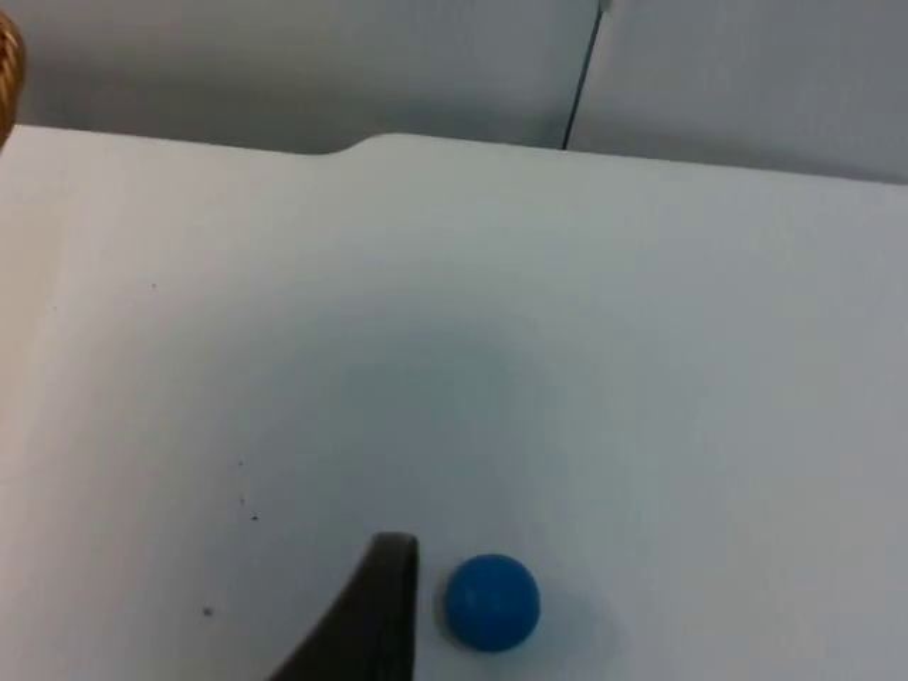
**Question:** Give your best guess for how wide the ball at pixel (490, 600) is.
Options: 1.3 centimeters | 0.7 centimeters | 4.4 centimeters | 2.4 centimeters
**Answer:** 4.4 centimeters

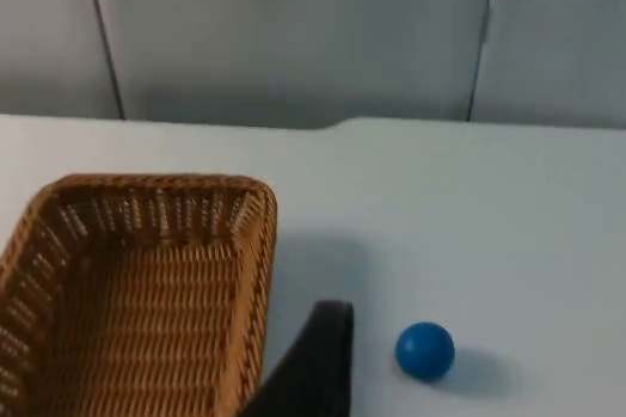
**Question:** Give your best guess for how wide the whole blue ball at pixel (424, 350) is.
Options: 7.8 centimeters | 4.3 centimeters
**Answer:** 4.3 centimeters

